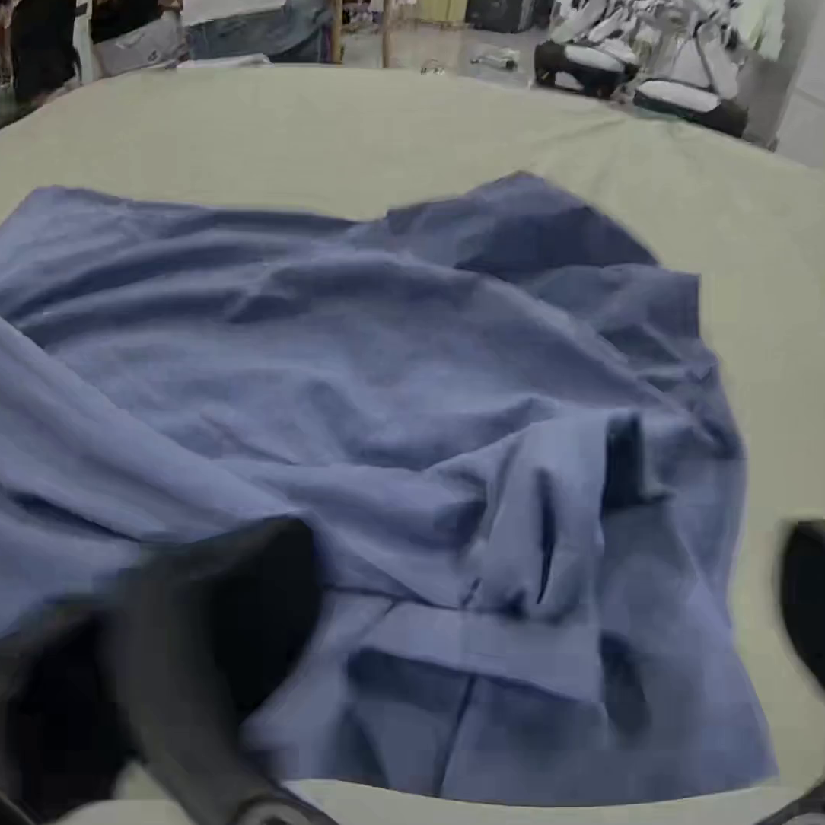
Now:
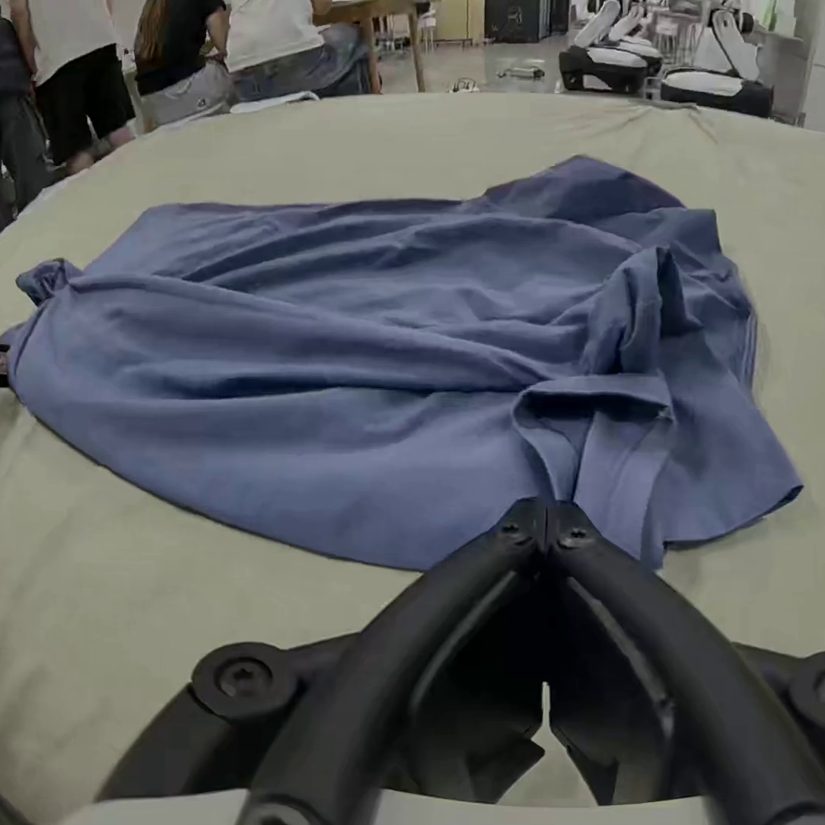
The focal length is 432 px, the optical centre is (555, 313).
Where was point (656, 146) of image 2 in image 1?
[625, 168]
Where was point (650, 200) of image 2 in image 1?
[612, 251]
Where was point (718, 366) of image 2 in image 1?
[681, 561]
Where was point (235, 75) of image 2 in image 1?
[188, 30]
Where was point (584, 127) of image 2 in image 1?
[539, 131]
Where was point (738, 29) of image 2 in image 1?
[723, 44]
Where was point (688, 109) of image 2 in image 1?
[667, 122]
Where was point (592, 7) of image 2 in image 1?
[577, 3]
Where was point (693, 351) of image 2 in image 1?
[648, 539]
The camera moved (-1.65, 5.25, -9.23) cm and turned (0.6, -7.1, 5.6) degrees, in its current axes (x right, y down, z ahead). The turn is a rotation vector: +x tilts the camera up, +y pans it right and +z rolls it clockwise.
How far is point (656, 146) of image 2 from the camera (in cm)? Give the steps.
Same point in image 1: (625, 168)
Lens distortion: too large to triangulate
Estimated depth ≈ 54.8 cm
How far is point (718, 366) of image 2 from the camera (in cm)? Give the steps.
Same point in image 1: (681, 561)
Lens distortion: too large to triangulate
Estimated depth ≈ 21.1 cm
